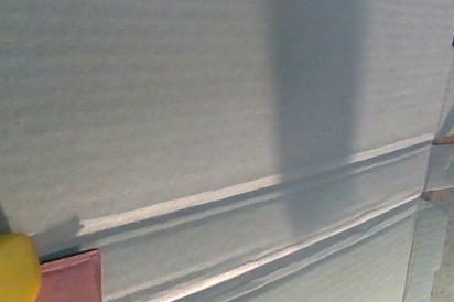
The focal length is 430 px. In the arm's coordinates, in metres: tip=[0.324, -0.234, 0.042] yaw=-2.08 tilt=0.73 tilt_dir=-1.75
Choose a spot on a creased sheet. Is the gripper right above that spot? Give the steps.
Creased sheet: pixel (195, 38)
Going straight down, the gripper lands at: (168, 205)
Offset right in the picture ~ 0.009 m
Offset up in the picture ~ 0.045 m
Picture right, in the arm's axes = (cos(yaw), sin(yaw)) = (cos(-2.08), sin(-2.08)) = (-0.487, -0.873)
Picture up, in the arm's axes = (-sin(yaw), cos(yaw)) = (0.873, -0.487)
Move = offset right * picture right + offset up * picture up = 0.009 * (-0.487, -0.873) + 0.045 * (0.873, -0.487) = (0.035, -0.030) m
New position = tip + move = (0.324, -0.234) + (0.035, -0.030) = (0.359, -0.264) m
Distance to move = sqrt(0.035**2 + (-0.030)**2) = 0.046 m
Lined up (within 0.02 m)? 0.046 >= 0.02, so no
